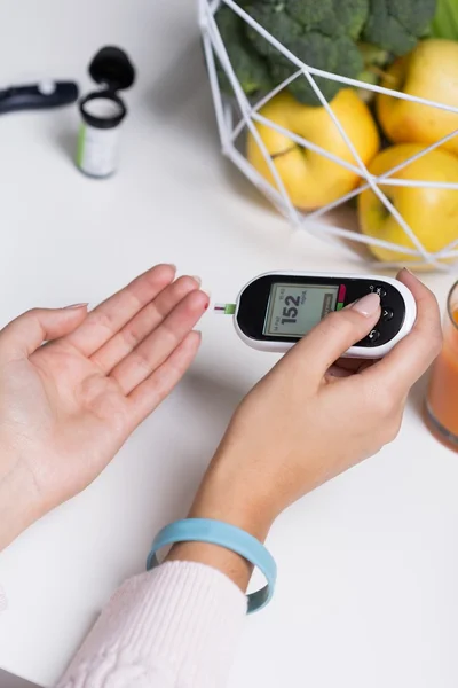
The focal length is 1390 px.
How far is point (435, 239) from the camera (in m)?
0.916
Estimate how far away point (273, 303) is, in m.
0.845
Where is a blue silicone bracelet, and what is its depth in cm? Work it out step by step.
Location: (222, 540)
Endpoints: (167, 525), (276, 575)
Size in the image = √((276 - 167)² + (575 - 525)²) = 120 px
Actual size ≈ 6.5 cm
Depth = focal length × actual size / size in the image = 1390 × 6.5 / 120 = 75.3 cm
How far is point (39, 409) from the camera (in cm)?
82.4
